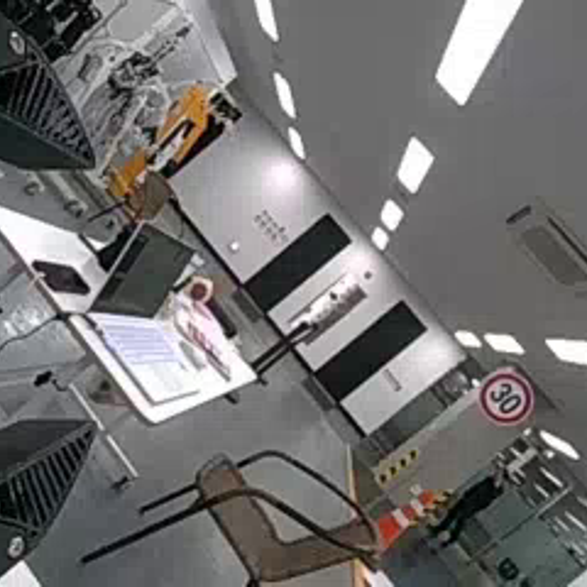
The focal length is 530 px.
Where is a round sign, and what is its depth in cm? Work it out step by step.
Location: (507, 397)
Edges: (506, 372), (506, 424)
Size in the image = 424 - 372 = 52 px
Real size ≈ 43.6 cm
Depth = focal length · real size / size in the image = 530 · 43.6 / 52 = 444.4 cm
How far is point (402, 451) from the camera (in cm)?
782.2
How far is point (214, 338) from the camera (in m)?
1.899
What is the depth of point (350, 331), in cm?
970.8
